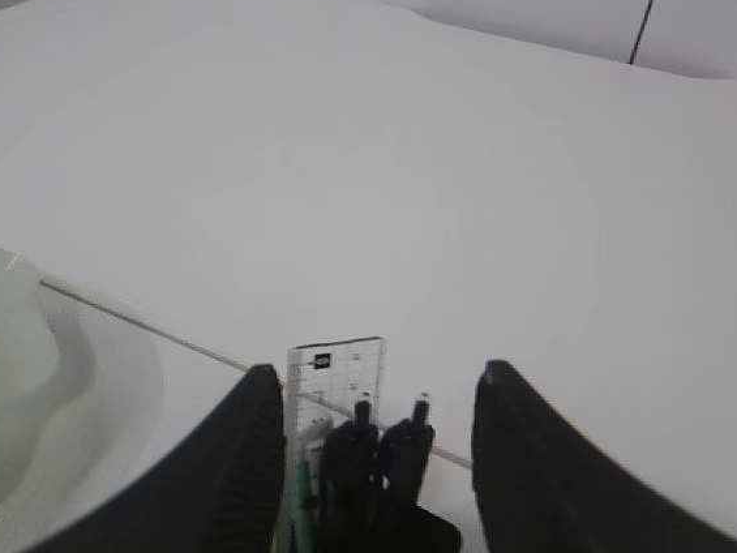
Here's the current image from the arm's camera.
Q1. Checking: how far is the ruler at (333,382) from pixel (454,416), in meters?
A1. I'd say 0.178 m.

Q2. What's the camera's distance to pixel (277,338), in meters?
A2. The camera is 0.390 m from pixel (277,338).

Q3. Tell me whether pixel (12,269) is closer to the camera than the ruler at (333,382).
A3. no

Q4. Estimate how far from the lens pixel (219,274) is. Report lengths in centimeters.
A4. Estimated at 43.0 cm.

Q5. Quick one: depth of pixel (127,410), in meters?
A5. That's 0.349 m.

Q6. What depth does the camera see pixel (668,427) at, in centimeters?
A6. The depth is 35.4 cm.

